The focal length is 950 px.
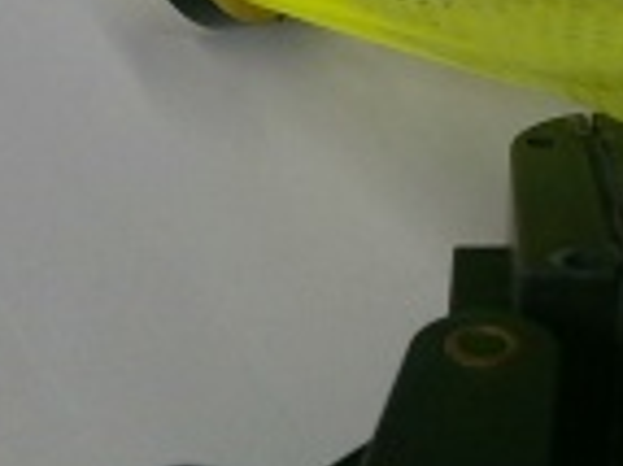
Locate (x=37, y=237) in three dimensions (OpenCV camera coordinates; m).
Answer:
(-0.037, 0.000, 0.142)

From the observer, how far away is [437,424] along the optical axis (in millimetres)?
63

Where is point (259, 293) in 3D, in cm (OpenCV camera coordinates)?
(-0.6, 0.8, 12.9)

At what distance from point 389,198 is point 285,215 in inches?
0.57

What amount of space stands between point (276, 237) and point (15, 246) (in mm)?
39

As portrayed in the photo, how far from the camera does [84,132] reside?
143 mm

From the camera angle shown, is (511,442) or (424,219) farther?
(424,219)

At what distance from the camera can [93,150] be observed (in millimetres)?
142

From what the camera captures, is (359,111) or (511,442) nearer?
(511,442)

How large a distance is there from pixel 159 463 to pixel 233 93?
0.050m

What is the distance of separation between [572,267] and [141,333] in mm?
74

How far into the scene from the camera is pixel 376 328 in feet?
0.400

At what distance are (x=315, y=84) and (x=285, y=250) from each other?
23mm

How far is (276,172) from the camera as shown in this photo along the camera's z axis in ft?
0.431

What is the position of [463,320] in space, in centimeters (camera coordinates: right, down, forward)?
(1.2, 0.7, 7.4)

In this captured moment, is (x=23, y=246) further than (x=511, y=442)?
Yes

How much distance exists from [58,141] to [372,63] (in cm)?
4.7

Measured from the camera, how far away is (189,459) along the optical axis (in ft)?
0.424

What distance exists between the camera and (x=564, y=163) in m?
0.088

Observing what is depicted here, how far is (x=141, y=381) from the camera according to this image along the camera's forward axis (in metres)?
0.132

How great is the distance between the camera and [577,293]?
0.072m
